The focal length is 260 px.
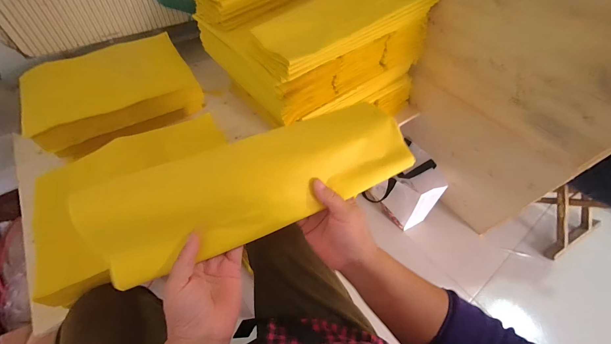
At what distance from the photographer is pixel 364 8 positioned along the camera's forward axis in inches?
18.85

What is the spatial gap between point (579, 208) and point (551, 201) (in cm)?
17.5

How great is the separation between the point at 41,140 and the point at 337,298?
66.4cm

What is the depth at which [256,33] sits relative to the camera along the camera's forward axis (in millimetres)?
465

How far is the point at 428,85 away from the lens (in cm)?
72.1

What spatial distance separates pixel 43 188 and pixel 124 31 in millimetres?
539

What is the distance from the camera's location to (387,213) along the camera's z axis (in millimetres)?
1023

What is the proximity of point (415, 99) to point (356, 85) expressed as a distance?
1.001 ft

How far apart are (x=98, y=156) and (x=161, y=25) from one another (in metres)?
0.529

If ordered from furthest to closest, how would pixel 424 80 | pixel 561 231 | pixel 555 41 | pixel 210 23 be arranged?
1. pixel 561 231
2. pixel 424 80
3. pixel 210 23
4. pixel 555 41

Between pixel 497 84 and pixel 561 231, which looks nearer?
pixel 497 84

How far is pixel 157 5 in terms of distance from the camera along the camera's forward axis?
0.805 m

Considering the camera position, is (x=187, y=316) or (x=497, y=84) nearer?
(x=187, y=316)

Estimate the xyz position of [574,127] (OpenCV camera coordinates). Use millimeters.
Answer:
(486, -81, 474)

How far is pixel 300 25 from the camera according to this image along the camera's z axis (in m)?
0.483

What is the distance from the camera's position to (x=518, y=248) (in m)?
0.999

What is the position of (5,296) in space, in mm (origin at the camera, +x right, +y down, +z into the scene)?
(-950, 394, 832)

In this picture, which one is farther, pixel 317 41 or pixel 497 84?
pixel 497 84

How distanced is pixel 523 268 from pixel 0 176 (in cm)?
194.1

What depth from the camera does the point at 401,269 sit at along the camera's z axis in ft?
1.036

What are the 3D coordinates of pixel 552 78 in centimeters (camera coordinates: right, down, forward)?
(43.1, -16.4, 45.9)

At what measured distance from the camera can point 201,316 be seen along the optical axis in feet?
0.829

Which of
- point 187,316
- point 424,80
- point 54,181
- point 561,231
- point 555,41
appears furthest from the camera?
point 561,231
